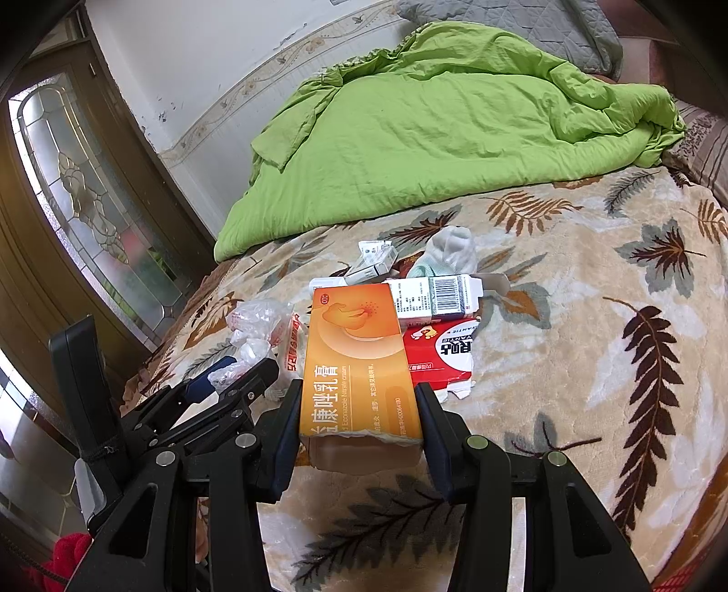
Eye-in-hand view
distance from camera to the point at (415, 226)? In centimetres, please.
44.7 cm.
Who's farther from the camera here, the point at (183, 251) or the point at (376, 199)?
The point at (183, 251).
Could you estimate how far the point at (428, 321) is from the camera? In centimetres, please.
24.4 cm.
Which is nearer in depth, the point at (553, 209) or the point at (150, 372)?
The point at (553, 209).
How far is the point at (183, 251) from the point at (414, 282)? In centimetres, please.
113.7 cm.
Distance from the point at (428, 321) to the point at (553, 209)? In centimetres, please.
25.3 cm.
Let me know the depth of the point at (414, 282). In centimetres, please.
23.8 cm.
